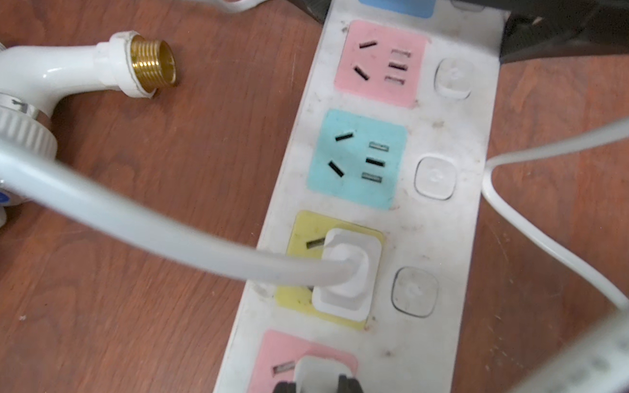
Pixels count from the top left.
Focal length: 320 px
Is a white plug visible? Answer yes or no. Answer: yes
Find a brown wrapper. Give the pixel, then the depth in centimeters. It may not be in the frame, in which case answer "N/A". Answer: N/A
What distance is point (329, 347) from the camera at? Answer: Estimated at 11 cm.
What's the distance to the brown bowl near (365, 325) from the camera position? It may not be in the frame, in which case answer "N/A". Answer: N/A
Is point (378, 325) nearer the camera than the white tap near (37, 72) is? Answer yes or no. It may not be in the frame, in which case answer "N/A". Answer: yes
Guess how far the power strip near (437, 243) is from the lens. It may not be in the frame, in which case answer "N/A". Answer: Looks like 11 cm.
